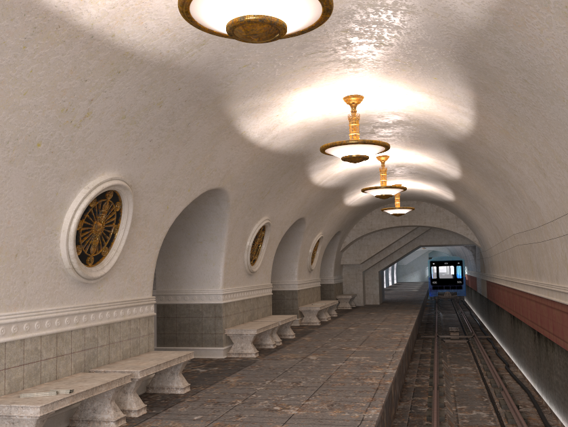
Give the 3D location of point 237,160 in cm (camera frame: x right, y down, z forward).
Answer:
(-72, -82, 926)

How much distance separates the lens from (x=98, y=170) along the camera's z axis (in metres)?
6.33

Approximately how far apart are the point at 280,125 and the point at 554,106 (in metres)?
4.43

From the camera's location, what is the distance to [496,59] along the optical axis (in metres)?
5.61

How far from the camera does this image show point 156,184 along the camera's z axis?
7598 mm

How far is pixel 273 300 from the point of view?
55.0ft

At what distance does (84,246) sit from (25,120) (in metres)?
1.86

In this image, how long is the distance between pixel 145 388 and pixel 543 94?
19.4 feet

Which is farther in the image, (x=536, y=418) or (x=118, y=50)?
(x=536, y=418)

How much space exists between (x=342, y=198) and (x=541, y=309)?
7541mm

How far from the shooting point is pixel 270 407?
683 cm

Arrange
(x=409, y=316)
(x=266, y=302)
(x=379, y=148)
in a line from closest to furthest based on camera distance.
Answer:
(x=379, y=148) < (x=266, y=302) < (x=409, y=316)

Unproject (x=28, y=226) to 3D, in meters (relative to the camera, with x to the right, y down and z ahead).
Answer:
(-2.37, 0.12, 5.62)

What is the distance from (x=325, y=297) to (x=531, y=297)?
1139 cm

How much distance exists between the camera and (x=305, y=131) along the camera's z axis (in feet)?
32.5

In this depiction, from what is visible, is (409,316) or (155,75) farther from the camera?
(409,316)

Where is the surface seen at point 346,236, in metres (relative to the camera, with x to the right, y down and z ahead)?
(2.42, 0.90, 23.00)

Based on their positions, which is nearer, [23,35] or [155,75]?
[23,35]

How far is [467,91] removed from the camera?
23.2 ft

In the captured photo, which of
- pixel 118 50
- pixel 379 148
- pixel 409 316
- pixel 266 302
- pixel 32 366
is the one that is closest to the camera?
pixel 118 50

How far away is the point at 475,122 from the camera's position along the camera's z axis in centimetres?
816

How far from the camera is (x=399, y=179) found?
16986 millimetres

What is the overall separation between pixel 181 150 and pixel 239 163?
74.9 inches
